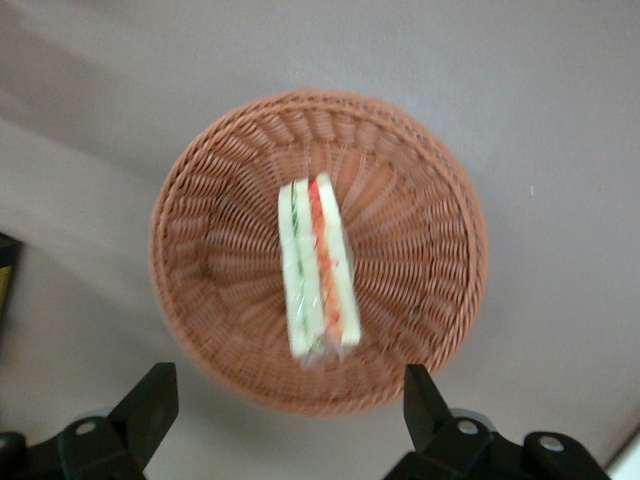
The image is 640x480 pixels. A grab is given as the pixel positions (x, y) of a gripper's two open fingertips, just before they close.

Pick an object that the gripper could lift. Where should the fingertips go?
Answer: [[267, 294], [370, 264]]

